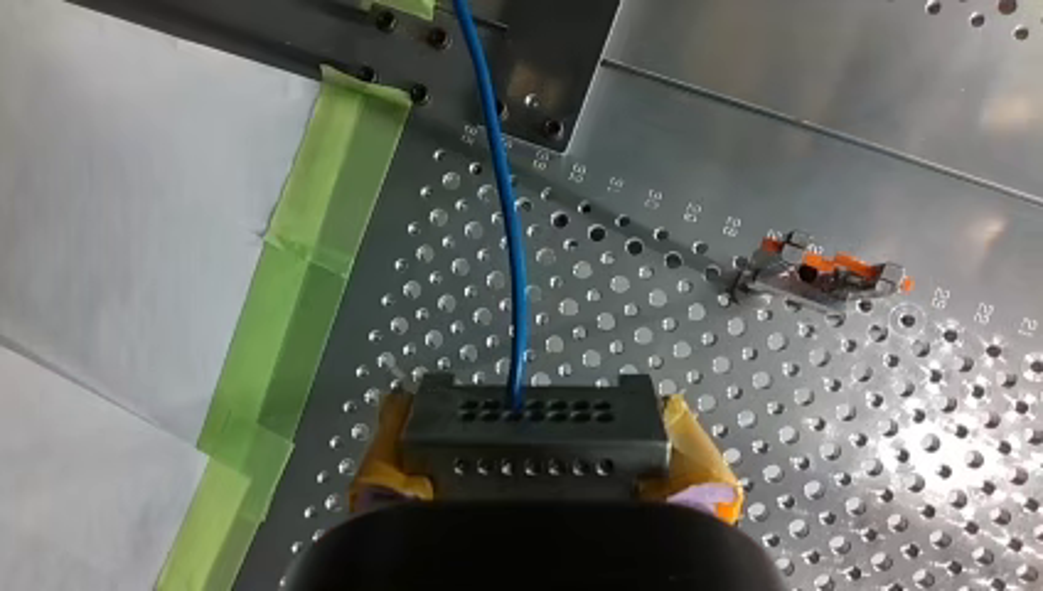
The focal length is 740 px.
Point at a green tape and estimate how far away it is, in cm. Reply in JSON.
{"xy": [313, 240], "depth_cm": 39.3}
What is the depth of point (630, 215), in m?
0.367
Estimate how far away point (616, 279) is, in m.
0.368
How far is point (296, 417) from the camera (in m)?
0.395
